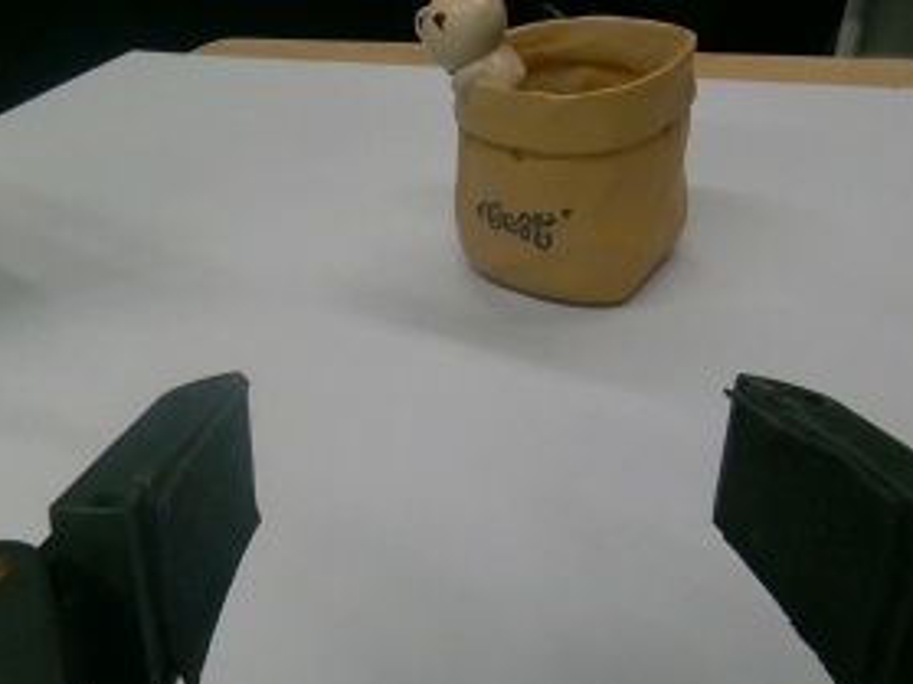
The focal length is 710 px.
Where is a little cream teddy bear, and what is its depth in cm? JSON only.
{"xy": [489, 63], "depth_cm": 22.2}
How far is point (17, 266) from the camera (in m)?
0.359
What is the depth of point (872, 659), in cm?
7.4
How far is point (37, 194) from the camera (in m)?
0.424
